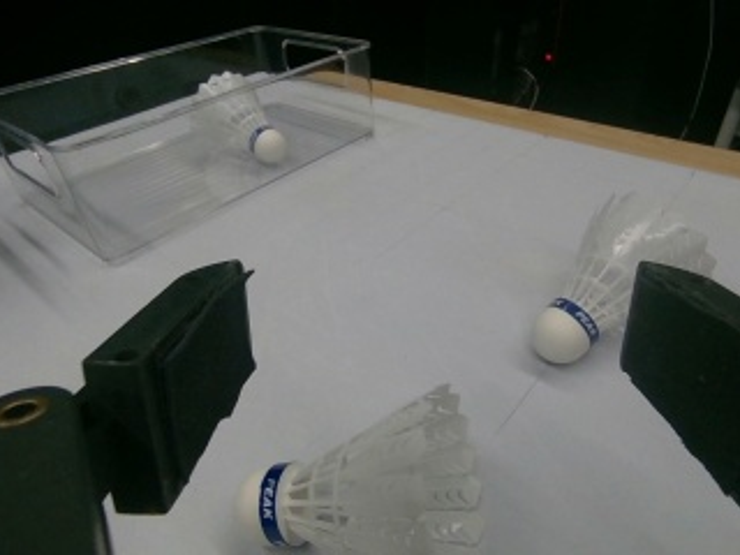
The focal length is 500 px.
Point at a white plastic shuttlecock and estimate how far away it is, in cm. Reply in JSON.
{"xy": [382, 500], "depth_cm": 12.6}
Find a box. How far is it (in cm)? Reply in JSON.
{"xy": [123, 139], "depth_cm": 28.1}
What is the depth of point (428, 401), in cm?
14.7
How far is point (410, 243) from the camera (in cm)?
30.8
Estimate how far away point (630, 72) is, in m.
1.539
